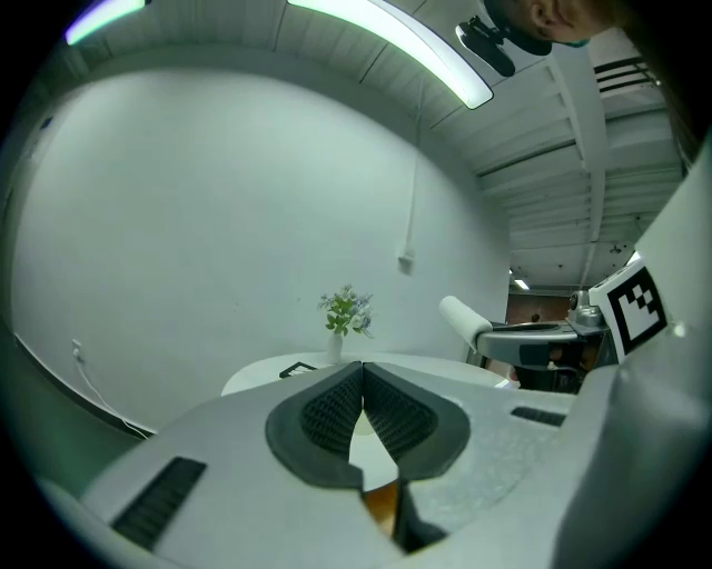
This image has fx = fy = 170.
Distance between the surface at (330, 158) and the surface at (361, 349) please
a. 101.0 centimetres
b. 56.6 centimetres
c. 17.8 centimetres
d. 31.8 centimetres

a.

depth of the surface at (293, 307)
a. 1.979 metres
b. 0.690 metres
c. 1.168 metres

b.

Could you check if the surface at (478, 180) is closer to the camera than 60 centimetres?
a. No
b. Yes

a.

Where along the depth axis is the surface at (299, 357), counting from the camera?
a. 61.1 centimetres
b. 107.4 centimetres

a.

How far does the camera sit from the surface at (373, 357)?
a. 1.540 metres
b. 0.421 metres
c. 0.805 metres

c.

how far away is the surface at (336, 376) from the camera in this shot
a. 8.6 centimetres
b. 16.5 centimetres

a.

